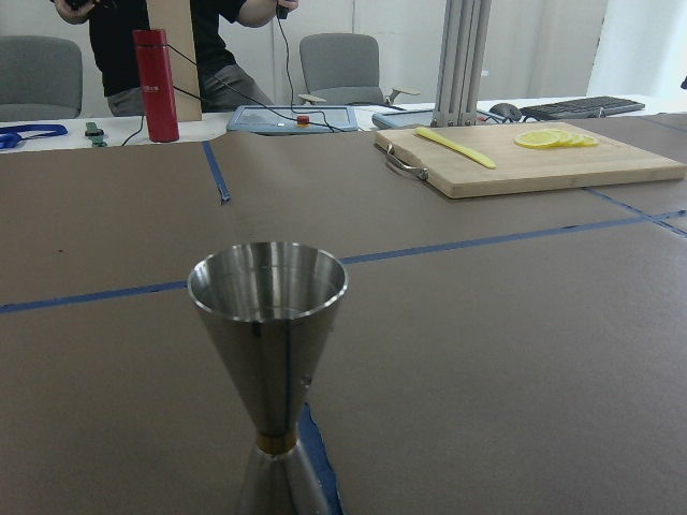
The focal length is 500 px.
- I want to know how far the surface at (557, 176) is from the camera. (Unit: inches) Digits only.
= 22.2
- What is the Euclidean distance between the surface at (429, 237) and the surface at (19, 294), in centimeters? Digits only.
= 32.8
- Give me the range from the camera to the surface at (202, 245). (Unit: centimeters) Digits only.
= 43.0
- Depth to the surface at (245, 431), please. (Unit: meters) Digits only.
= 0.248
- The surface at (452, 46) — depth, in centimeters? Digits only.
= 74.0
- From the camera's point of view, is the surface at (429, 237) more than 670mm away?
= no
